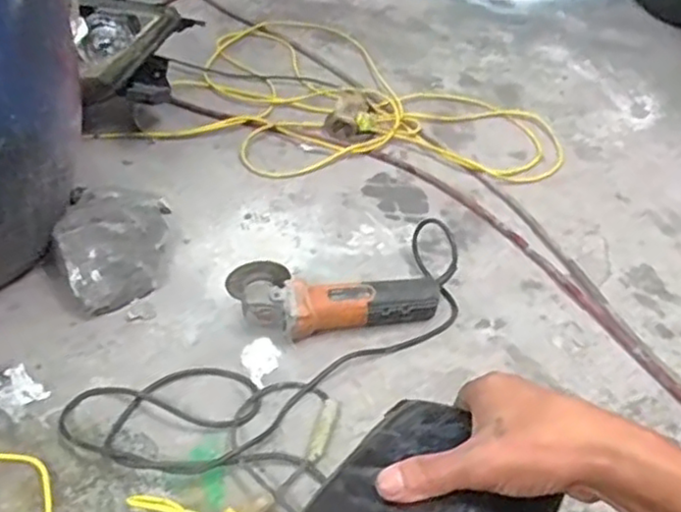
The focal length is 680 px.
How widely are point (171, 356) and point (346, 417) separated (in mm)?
255

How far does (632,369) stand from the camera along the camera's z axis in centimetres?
95.2

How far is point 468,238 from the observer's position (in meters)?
1.14

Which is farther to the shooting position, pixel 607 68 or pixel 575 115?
pixel 607 68

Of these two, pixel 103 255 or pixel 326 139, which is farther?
pixel 326 139

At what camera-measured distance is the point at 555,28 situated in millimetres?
1748

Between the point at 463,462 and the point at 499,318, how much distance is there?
2.158 ft

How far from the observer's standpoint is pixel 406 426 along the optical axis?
1.546 feet

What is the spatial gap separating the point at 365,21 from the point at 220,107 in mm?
574

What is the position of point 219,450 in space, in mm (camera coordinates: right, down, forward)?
(-146, 234, 821)

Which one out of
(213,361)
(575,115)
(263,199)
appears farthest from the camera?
(575,115)

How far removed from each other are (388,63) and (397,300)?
0.80m

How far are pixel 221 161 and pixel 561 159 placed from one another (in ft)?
2.20

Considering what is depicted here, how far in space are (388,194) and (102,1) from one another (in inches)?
24.26

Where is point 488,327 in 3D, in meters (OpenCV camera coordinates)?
(0.217, 0.105, 1.002)

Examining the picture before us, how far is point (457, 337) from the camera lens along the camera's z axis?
983mm

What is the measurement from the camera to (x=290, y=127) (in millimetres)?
1322

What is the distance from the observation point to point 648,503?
1.108 feet

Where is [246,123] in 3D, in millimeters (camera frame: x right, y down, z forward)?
(-177, -251, 1289)

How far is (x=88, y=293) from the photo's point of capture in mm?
939

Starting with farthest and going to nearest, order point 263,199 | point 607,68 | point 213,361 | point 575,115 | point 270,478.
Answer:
1. point 607,68
2. point 575,115
3. point 263,199
4. point 213,361
5. point 270,478

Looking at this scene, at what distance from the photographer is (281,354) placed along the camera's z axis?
0.94m

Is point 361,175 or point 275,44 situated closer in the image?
point 361,175
